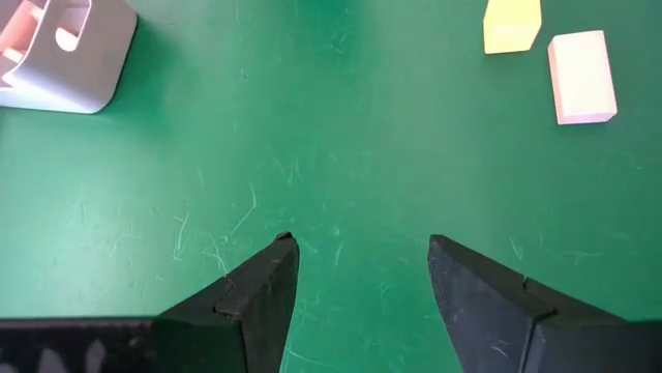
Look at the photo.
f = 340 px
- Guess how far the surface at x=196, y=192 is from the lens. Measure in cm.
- 28.7cm
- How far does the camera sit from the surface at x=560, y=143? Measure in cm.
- 22.7cm
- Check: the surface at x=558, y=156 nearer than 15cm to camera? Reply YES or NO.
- NO
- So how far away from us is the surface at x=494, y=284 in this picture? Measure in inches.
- 2.8in
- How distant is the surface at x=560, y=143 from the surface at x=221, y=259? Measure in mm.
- 262mm
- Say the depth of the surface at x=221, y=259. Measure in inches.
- 10.5in
